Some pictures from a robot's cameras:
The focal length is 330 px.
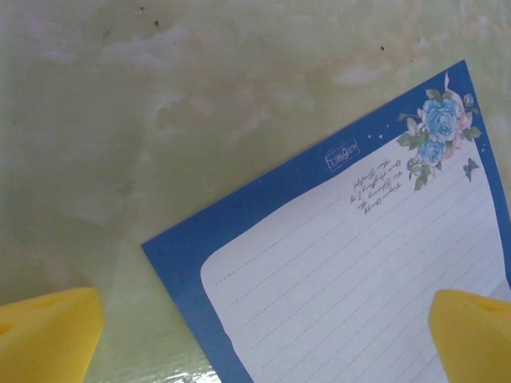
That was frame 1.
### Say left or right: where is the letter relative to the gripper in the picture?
right

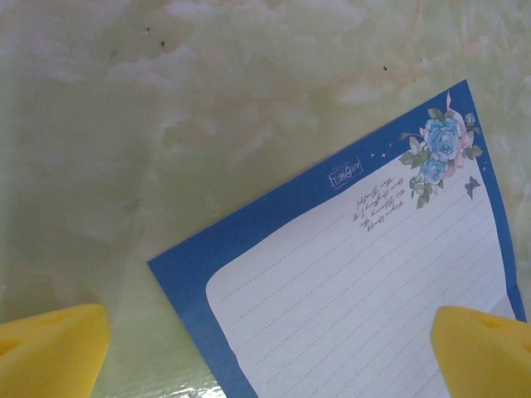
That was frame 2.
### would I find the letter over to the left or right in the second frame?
right

